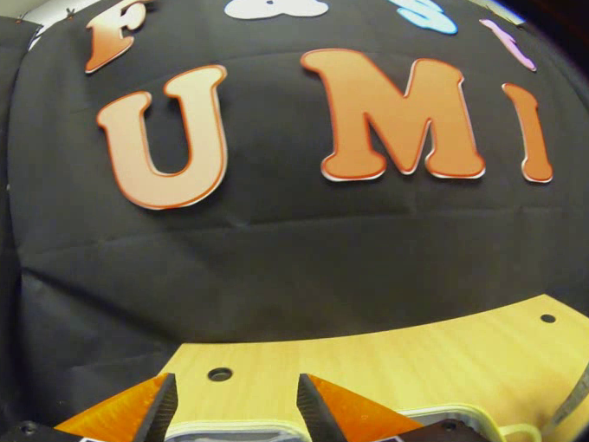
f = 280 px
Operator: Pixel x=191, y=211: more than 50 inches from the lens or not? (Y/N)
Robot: N
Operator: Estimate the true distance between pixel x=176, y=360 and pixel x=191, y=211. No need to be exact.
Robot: 15 inches
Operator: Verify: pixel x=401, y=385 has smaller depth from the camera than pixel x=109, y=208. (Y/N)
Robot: Y
